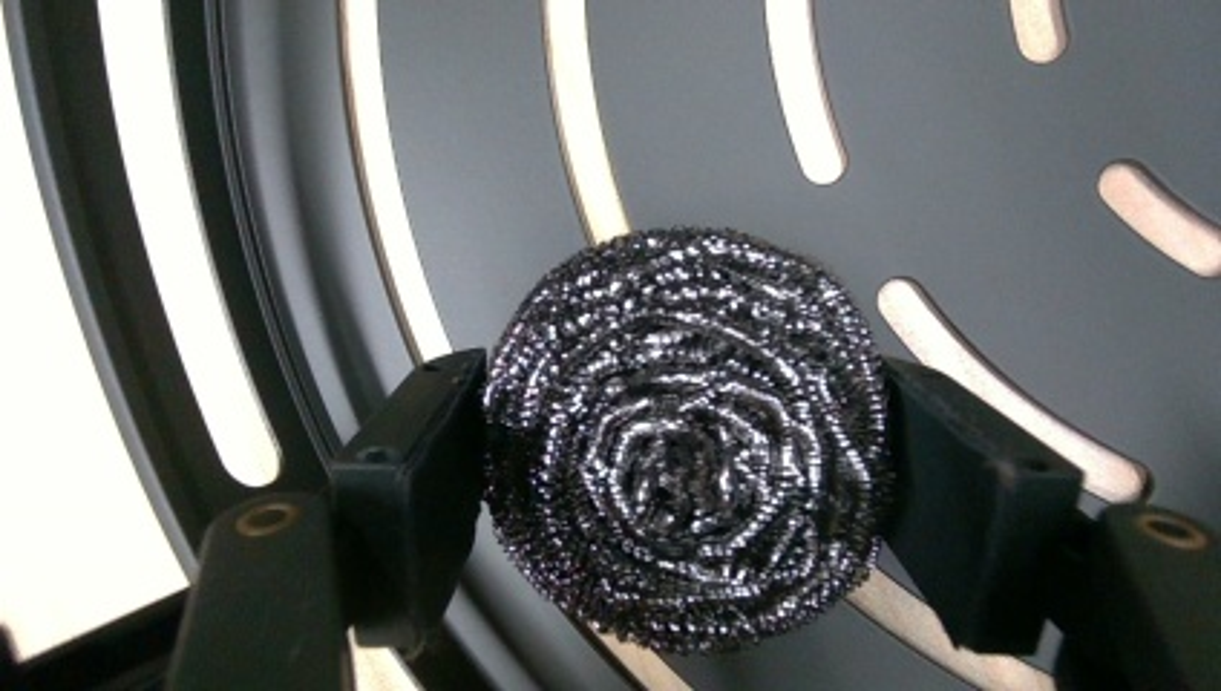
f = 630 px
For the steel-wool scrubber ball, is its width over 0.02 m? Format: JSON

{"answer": true}

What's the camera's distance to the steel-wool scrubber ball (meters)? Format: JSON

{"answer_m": 0.066}

